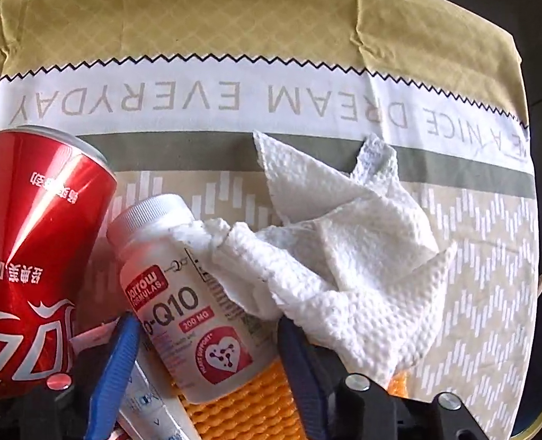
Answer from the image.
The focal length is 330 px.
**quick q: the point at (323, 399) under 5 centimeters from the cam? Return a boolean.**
False

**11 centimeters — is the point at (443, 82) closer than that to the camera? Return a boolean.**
False

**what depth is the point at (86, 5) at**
Depth: 15.1 centimeters.

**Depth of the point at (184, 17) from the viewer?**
Close to 17.0 centimeters.

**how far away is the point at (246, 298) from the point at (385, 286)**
Roughly 5.1 centimeters in a straight line.

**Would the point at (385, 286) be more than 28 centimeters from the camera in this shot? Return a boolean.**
False

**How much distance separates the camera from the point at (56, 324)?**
Roughly 9.8 centimeters.

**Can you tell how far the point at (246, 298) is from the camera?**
That's 10.2 centimeters.

